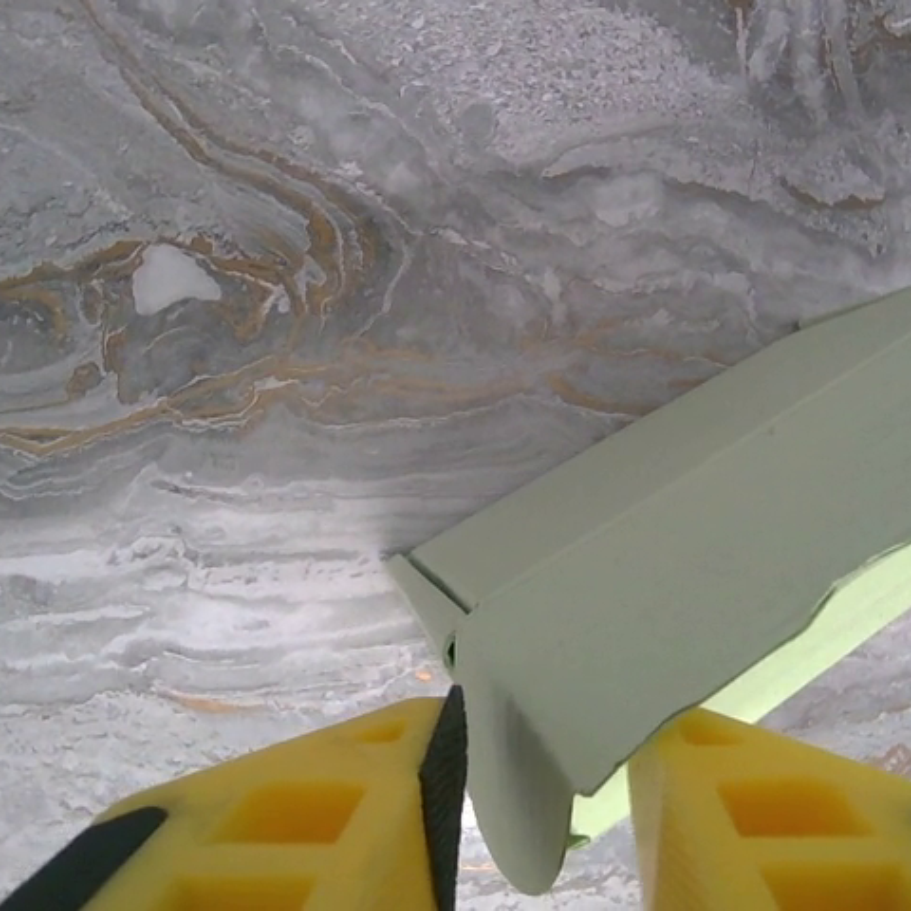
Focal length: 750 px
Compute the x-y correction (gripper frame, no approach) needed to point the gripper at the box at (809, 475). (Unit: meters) It's 0.038 m to the right and 0.023 m up.
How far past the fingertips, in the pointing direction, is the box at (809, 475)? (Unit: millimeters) 26 mm from the fingertips.
